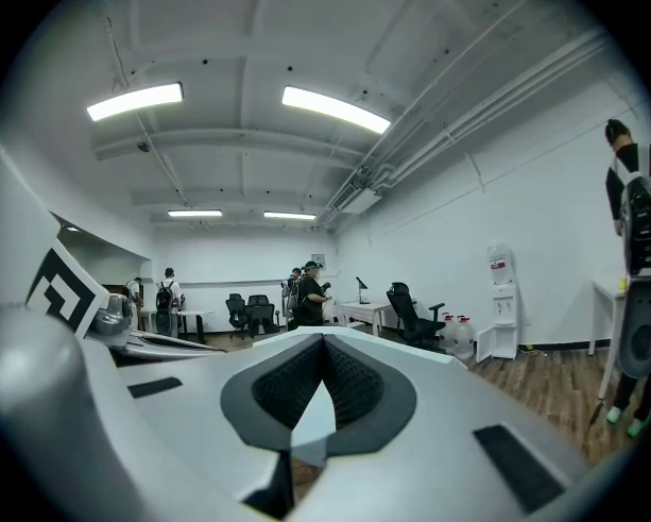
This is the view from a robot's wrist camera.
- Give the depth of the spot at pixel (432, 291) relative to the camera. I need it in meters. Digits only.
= 2.287
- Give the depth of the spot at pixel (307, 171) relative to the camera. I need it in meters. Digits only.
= 2.989
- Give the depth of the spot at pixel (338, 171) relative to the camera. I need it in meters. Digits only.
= 3.056
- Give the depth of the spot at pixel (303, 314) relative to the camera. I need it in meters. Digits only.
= 2.158
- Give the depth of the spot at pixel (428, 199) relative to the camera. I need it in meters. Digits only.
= 2.313
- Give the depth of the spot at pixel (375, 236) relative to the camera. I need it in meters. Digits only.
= 3.594
